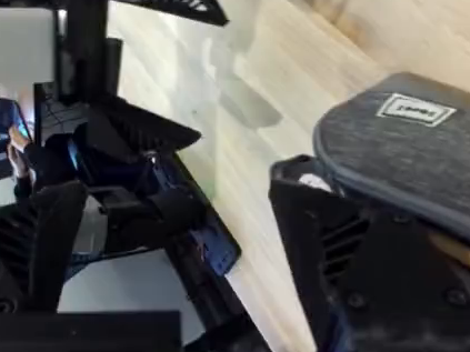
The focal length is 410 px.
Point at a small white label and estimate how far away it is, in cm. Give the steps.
Pixel: (410, 109)
Opposite edges: (383, 104), (447, 116)
Span in pixels = √((447 - 383)² + (116 - 104)²) = 65 px
Actual span ≈ 3.7 cm
Depth = focal length · actual span / span in pixels = 410 · 3.7 / 65 = 23.3 cm
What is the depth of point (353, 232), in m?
0.139
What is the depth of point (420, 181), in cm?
20.3
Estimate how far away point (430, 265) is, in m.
0.117
